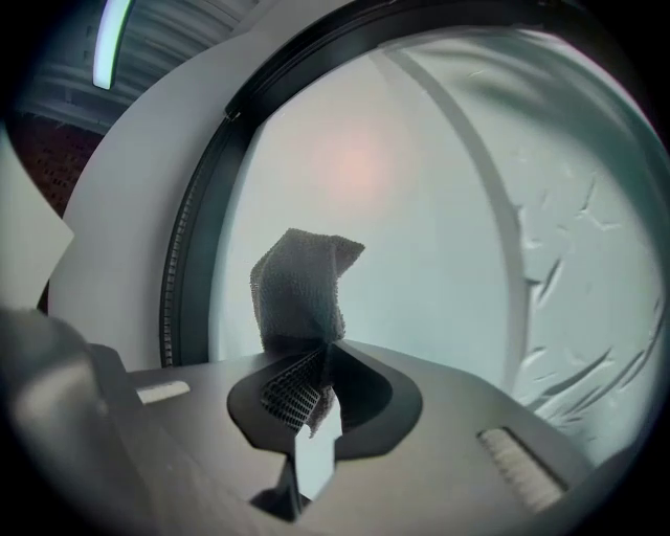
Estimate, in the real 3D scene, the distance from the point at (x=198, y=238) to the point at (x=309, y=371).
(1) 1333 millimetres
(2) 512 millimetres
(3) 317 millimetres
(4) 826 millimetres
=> (3) 317 millimetres
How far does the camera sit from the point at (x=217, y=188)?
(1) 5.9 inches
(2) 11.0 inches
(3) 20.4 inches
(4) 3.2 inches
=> (2) 11.0 inches
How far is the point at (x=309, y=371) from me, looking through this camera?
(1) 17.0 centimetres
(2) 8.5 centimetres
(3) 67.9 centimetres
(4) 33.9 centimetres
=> (2) 8.5 centimetres
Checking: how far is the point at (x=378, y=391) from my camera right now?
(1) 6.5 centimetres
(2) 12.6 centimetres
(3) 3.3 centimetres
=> (1) 6.5 centimetres
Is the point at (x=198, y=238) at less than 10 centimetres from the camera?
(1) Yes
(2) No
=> (2) No
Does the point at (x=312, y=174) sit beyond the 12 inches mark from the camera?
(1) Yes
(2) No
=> (2) No
